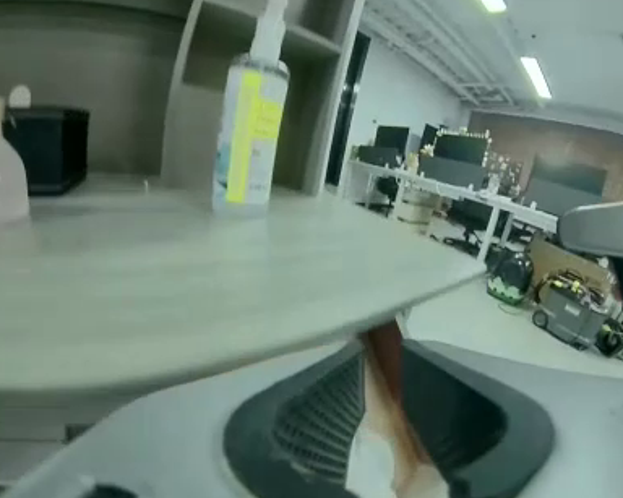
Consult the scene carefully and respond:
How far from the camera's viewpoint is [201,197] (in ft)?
1.115

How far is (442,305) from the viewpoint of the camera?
1493mm

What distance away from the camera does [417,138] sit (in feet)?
12.311

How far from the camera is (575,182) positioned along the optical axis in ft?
3.704

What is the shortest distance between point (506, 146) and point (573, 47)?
235.2cm

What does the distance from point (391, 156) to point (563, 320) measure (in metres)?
2.455

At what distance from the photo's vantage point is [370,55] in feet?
9.417

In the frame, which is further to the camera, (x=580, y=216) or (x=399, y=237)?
(x=399, y=237)

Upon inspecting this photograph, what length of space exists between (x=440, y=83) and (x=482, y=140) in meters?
2.795

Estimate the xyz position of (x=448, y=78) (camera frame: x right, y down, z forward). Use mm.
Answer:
(2198, -2925, 3123)

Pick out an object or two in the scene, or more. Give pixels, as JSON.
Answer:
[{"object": "wad", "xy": [369, 464]}]

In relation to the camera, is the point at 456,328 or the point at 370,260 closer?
the point at 370,260

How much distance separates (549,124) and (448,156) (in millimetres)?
3077

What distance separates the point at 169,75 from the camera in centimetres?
36.8

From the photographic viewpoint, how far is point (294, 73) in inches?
17.91

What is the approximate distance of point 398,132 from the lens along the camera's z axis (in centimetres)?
274.3

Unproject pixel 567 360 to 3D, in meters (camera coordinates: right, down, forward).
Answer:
(1.479, 0.751, 0.917)

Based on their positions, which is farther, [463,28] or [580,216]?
[463,28]
